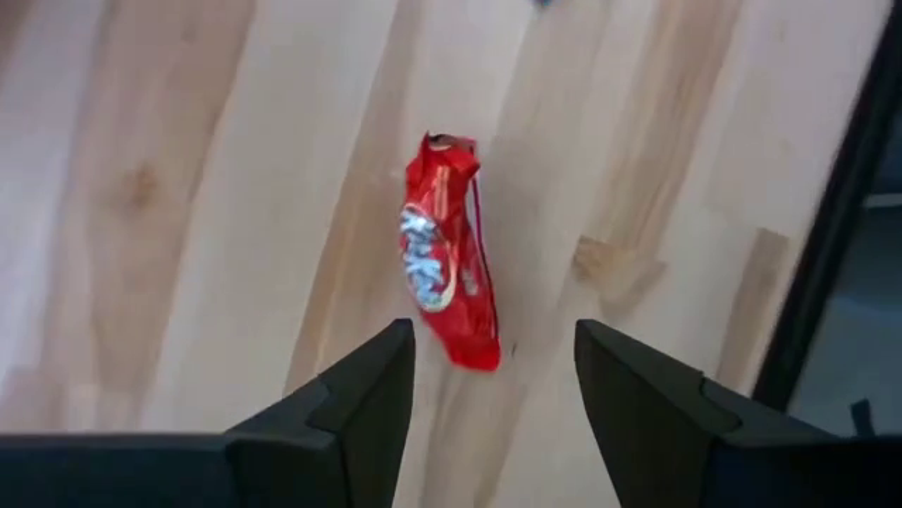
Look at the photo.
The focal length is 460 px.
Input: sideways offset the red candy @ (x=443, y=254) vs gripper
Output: Probably 1.4 centimeters to the left.
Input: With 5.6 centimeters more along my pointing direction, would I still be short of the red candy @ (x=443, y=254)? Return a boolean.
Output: False
